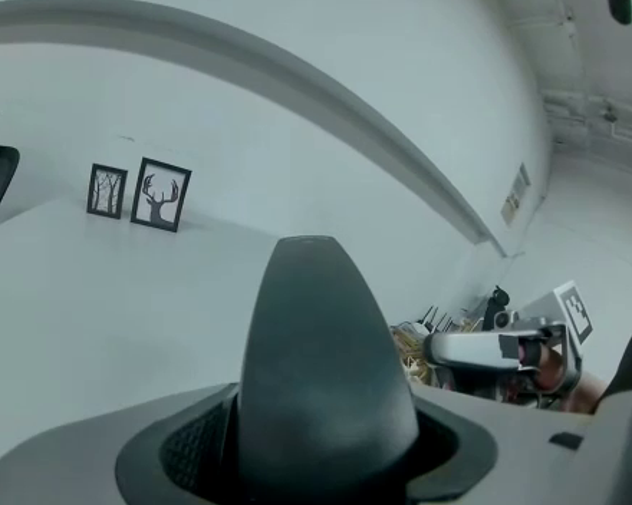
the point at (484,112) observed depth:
1.112 metres
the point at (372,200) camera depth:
1.225 metres
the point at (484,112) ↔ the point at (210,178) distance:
1.671 metres
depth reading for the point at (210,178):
0.859 metres
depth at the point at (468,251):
1.877 metres
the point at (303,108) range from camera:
0.897 metres
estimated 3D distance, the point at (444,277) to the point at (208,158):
2.040 metres
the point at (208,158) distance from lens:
0.827 metres
